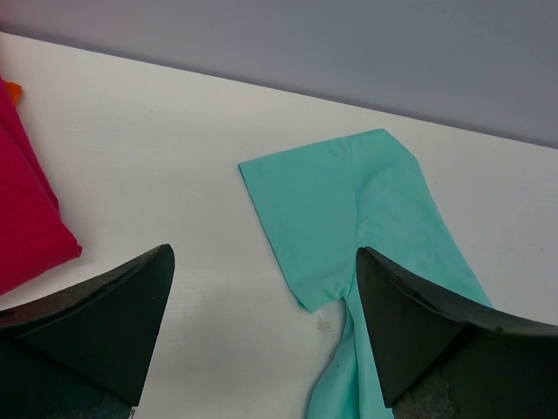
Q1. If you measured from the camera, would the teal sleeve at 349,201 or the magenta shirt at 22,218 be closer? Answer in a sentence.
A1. I'd say the magenta shirt.

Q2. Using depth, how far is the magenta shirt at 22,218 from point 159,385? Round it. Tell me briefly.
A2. Around 6 in.

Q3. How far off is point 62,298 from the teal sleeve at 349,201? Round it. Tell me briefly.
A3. Roughly 13 in.

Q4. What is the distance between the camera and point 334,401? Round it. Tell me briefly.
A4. Close to 12 in.

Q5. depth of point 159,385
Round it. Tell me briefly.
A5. Approximately 11 in.

